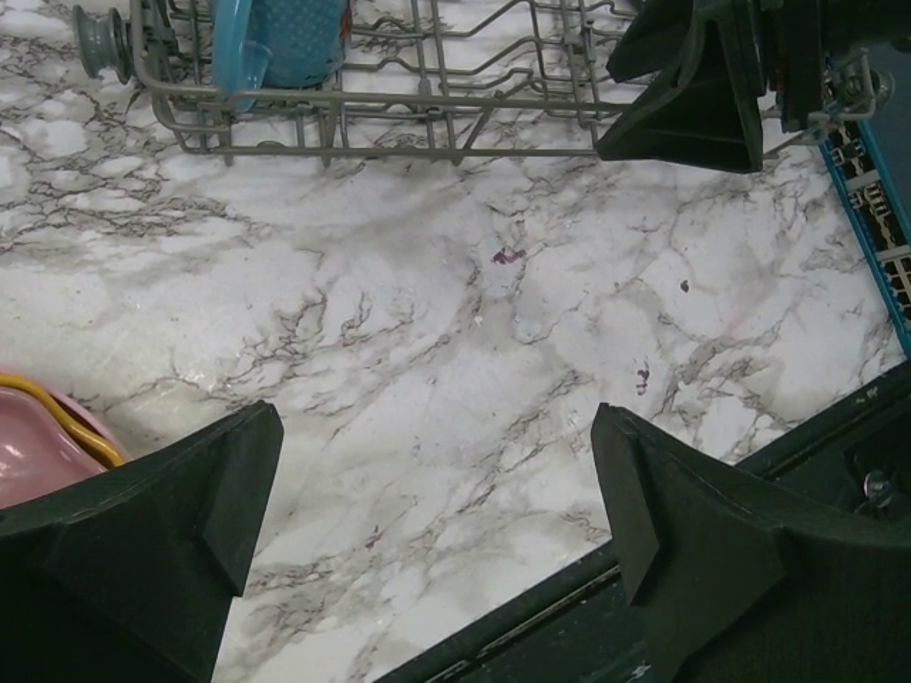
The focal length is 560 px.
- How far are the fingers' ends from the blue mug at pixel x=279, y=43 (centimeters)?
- about 26 cm
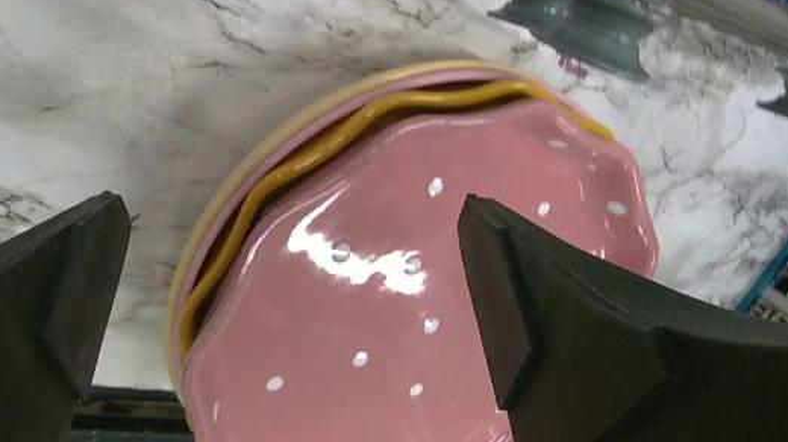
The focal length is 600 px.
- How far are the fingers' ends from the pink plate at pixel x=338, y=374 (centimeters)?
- about 10 cm
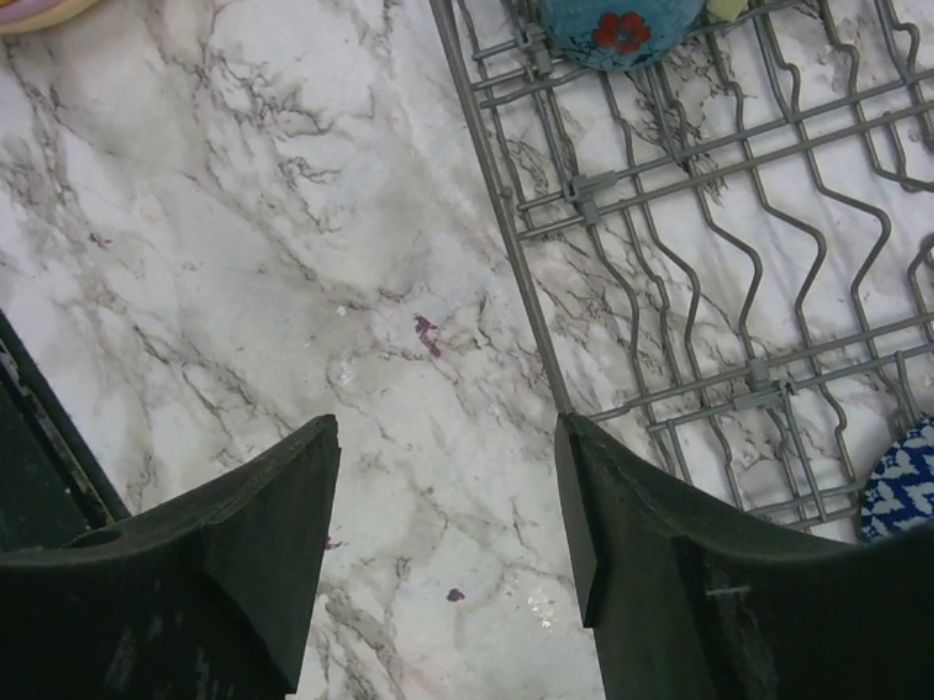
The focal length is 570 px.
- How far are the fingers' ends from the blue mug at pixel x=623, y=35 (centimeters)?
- about 21 cm
